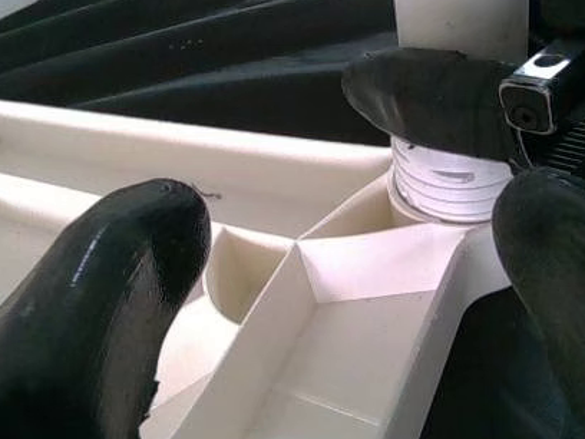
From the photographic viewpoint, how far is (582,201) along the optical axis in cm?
7.9

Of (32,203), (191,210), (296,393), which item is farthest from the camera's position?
(32,203)

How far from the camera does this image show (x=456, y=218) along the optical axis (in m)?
0.204

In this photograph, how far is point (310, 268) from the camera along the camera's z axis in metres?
0.226

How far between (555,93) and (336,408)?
126mm

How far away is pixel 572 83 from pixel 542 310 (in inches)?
2.35

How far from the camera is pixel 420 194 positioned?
0.209 meters

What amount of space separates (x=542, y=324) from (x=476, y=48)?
10.2cm

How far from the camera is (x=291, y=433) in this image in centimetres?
19.9

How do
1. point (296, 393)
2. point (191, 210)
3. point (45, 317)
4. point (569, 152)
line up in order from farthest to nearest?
1. point (296, 393)
2. point (569, 152)
3. point (191, 210)
4. point (45, 317)

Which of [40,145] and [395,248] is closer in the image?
[395,248]

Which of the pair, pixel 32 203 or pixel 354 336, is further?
pixel 32 203

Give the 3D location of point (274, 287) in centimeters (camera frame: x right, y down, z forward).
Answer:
(-0.6, 2.4, 21.6)

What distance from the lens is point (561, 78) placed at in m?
0.118

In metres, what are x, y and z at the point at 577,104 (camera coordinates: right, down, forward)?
(0.060, -0.025, 0.124)

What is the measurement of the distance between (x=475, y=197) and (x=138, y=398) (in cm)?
14.9

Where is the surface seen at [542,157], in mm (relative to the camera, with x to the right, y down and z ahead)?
(57, -14, 133)

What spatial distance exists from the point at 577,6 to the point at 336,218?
0.128 meters

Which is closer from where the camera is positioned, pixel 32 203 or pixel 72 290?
pixel 72 290

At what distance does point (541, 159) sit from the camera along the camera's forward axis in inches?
5.24

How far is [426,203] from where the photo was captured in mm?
209

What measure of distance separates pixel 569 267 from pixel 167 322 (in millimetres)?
55

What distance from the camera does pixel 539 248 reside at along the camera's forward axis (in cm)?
8.3
